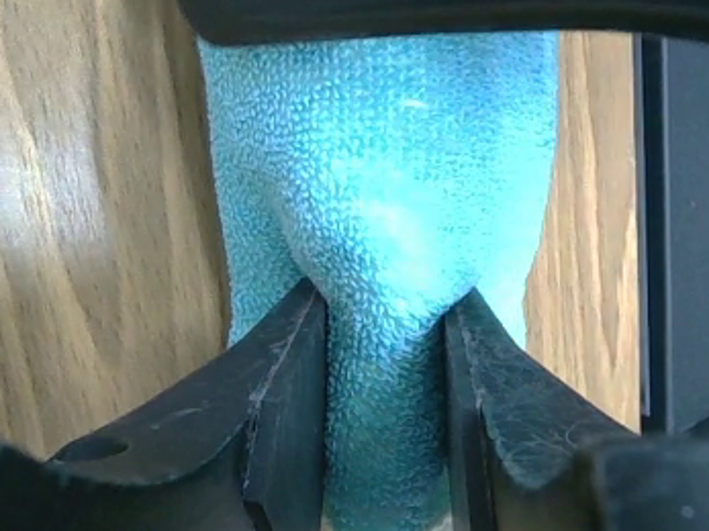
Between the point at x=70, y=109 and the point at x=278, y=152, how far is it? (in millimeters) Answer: 42 millimeters
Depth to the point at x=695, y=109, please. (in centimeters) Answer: 27.4 centimeters
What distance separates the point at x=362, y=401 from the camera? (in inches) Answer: 4.7 inches
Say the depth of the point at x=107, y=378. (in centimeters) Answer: 14.4 centimeters
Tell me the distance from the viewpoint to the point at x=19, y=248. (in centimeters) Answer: 13.2 centimeters
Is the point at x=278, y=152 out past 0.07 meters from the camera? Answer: yes
